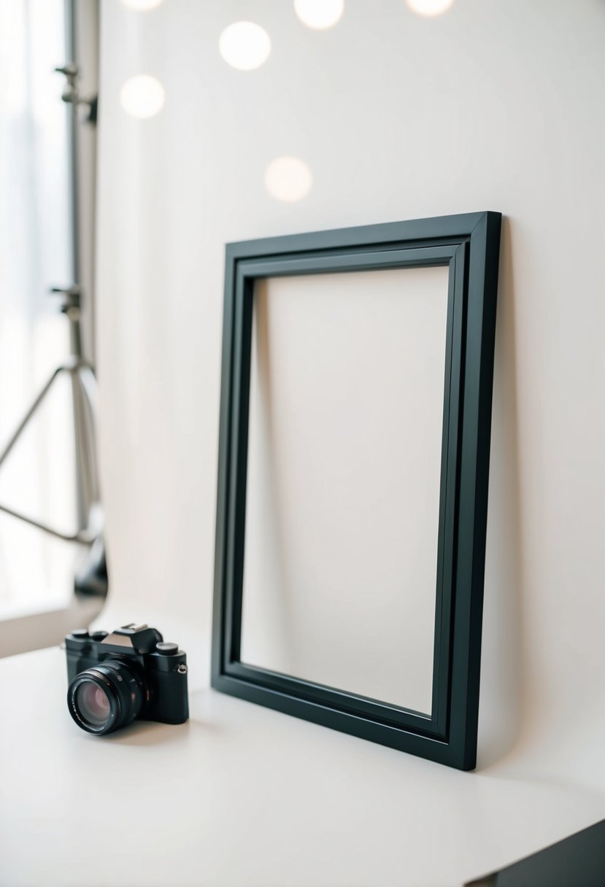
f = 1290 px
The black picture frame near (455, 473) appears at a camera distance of 4.0 feet.
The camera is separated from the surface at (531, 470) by 3.9 feet.
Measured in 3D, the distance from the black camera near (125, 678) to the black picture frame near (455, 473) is 1.3 feet.
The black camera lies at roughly 4.2 feet from the camera.
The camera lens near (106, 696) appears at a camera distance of 4.2 feet.
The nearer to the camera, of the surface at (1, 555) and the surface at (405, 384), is the surface at (405, 384).
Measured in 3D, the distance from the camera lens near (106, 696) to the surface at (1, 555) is 1.4 feet.
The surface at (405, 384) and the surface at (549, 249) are 0.7 feet apart.
